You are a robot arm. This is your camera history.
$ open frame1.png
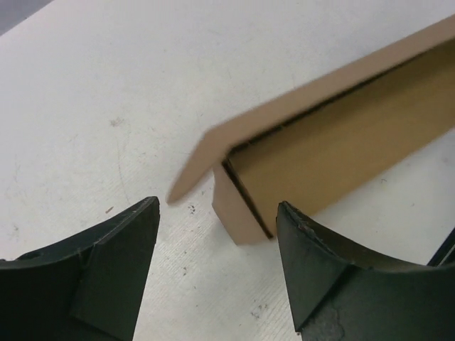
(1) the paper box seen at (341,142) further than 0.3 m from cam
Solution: No.
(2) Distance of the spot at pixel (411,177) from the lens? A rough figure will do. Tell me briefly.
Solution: Around 0.38 m.
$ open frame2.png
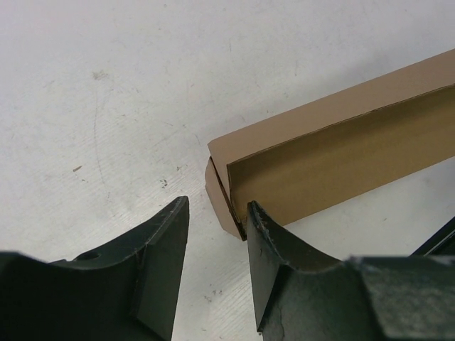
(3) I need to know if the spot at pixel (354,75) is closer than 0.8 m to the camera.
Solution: Yes.
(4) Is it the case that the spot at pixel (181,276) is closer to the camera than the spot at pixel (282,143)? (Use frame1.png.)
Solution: No.
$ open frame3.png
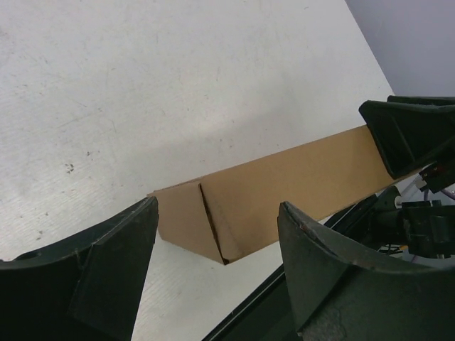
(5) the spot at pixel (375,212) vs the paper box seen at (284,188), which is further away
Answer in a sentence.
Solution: I think the spot at pixel (375,212).
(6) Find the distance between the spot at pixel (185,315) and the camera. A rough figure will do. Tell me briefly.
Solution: Close to 0.35 m.
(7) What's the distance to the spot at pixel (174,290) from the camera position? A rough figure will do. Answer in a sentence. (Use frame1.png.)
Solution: Its depth is about 0.34 m.
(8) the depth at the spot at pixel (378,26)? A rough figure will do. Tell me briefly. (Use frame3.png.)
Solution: 0.63 m, roughly.
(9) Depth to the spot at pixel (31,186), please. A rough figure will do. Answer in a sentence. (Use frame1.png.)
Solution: The camera is 0.38 m from the spot at pixel (31,186).
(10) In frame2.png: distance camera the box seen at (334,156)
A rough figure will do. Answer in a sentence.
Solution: That's 0.19 m.
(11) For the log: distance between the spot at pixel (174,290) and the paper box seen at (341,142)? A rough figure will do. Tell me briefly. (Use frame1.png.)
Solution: Roughly 0.26 m in a straight line.
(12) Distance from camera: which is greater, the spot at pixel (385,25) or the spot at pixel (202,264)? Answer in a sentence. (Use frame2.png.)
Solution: It's the spot at pixel (385,25).
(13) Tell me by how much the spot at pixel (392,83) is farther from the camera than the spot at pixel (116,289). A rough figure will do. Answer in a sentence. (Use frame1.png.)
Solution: It's 0.12 m farther away.
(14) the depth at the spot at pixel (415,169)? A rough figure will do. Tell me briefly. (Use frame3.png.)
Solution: About 0.22 m.
